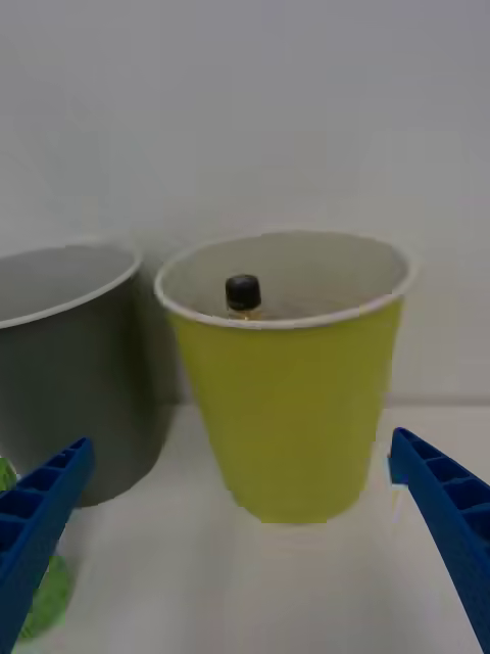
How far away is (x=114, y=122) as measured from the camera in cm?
39.0

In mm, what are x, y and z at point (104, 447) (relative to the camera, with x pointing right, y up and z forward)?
(-134, -114, 383)

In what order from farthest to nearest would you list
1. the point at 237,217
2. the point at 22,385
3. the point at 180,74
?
the point at 237,217 → the point at 180,74 → the point at 22,385

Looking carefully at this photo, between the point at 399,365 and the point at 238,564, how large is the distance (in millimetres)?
288

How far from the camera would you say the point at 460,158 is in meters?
0.361

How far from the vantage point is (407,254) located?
329mm

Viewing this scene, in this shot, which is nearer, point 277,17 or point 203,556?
point 277,17

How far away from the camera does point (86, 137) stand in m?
0.400

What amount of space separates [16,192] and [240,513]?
1.359 ft

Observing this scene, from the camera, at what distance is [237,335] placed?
0.259 metres

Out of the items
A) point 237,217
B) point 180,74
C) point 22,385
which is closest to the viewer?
point 22,385

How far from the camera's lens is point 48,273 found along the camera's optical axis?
44.5cm

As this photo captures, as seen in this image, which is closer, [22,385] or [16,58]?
[22,385]

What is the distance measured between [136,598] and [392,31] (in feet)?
1.702

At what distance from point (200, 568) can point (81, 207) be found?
0.381 metres

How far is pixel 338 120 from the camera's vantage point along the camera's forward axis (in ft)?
1.183

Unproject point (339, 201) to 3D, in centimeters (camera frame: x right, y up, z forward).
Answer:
(9.5, 12.5, 39.6)

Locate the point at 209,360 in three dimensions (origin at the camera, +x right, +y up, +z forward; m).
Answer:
(-0.024, -0.023, 0.287)

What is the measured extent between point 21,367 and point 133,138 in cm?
24.3

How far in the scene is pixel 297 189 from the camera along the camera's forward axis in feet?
1.300

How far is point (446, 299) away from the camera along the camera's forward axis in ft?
1.424

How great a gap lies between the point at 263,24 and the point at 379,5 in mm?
93

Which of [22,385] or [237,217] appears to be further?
[237,217]
